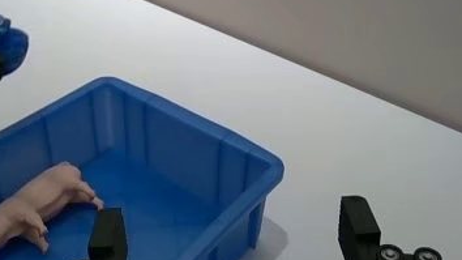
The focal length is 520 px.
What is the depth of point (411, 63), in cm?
52.3
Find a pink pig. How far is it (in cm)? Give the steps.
Position in the image: (20, 214)
Opposite edges: (17, 191), (47, 246)
Size in pixels = sqrt((47 - 17)**2 + (246 - 191)**2) = 63 px
Actual size ~ 4.5 cm
Distance from the camera = focal length * actual size / size in pixels = 520 * 4.5 / 63 = 37.1 cm
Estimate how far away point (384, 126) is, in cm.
50.9
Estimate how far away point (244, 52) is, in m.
0.62
